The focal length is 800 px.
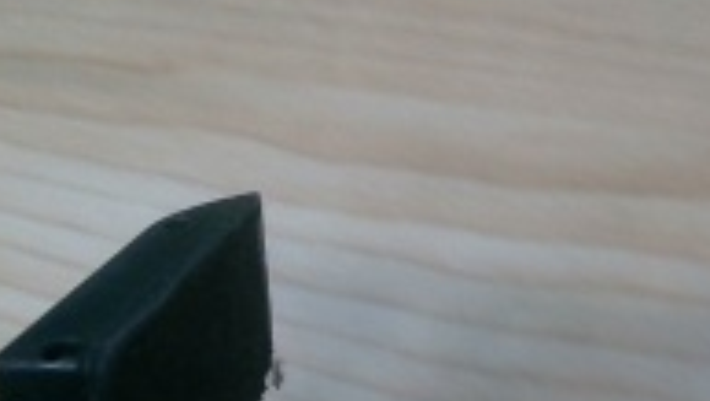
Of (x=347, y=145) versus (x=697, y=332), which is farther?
(x=347, y=145)

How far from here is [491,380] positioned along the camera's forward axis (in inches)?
5.10

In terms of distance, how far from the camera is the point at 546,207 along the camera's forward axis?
14.7cm

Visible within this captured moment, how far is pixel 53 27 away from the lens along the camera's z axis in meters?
0.199

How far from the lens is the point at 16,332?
0.151 metres

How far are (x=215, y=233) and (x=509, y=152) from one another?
0.084 metres

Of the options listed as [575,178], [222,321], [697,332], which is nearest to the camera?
[222,321]

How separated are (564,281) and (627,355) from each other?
1.7cm

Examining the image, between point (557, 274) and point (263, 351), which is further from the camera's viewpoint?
point (557, 274)

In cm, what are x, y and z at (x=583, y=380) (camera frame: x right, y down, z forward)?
(3.7, 3.0, 12.6)

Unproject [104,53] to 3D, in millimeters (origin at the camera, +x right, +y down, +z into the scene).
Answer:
(-54, -33, 192)

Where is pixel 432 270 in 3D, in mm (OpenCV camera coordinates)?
(14, 13, 143)

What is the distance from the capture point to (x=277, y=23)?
18.9cm

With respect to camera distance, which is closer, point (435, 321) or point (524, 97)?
point (435, 321)

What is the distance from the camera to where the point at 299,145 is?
166 millimetres

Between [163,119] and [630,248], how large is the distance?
0.099 m

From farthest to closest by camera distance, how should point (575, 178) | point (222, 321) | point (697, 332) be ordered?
point (575, 178) > point (697, 332) > point (222, 321)

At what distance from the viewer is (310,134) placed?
16.7 centimetres

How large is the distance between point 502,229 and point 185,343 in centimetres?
8.0

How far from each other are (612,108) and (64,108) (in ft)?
0.378

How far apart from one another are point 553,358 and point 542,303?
1.0 centimetres

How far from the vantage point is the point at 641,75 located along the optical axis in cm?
16.2

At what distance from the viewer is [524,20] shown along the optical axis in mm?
177
